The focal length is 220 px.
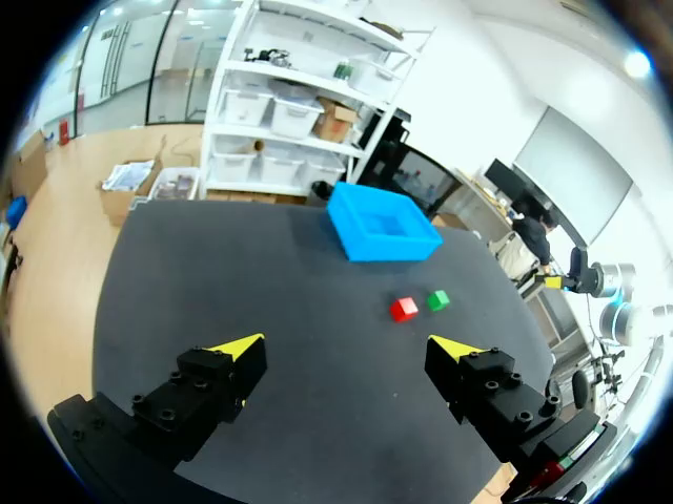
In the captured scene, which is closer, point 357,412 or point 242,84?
point 357,412

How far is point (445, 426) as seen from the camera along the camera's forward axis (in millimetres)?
245

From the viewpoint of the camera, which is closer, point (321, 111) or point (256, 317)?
point (256, 317)

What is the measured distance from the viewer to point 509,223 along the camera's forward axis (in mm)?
1965

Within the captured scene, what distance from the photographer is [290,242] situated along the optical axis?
0.376m

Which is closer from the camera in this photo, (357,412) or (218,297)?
(357,412)

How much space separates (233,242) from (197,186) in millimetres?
1230

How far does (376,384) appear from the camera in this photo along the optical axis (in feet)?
0.865

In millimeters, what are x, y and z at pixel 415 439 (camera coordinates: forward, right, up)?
(220, 98, -255)

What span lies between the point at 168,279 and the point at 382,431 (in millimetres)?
341

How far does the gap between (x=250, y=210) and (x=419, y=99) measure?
2.206 metres

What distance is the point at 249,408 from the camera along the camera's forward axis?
7.04 inches

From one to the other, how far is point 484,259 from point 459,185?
0.568m

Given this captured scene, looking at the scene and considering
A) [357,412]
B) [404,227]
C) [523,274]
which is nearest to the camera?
[357,412]

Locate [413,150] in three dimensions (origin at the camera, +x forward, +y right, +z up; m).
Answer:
(1.093, 0.377, 0.592)

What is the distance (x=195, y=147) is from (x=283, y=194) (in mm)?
1294

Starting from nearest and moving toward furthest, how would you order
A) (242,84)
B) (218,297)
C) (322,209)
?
(218,297)
(322,209)
(242,84)

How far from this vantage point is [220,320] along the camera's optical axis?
0.755 ft

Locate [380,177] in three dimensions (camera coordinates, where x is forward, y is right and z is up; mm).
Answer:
(1342, 218, 504)

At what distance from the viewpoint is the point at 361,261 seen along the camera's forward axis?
42.2 cm

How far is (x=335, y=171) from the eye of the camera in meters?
1.577

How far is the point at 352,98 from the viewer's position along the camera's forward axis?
4.940ft

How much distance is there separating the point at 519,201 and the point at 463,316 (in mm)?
2964
